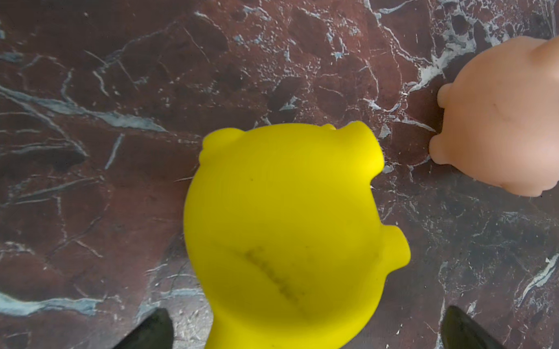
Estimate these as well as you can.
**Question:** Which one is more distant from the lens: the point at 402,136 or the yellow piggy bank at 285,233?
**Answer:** the point at 402,136

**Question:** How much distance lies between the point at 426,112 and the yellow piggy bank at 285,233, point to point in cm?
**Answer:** ~21.5 cm

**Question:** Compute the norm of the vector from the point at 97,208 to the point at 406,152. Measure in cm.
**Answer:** ~24.0 cm

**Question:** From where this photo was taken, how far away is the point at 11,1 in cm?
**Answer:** ~15.8 cm

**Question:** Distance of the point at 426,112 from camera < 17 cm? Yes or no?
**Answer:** no

